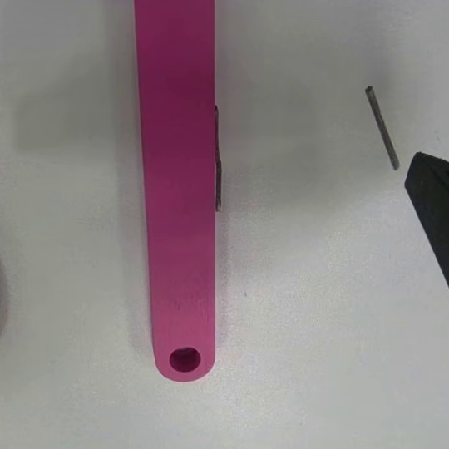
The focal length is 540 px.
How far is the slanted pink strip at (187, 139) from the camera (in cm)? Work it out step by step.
Physical size ≈ 1.8 cm
Endpoints: (140, 140), (216, 139)
Size in the image = √((216 - 140)² + (140 - 139)²) = 76 px
Depth = focal length × physical size / size in the image = 540 × 1.8 / 76 = 12.8 cm
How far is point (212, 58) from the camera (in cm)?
12.1
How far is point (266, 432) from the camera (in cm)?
17.8
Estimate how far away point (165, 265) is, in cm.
14.2
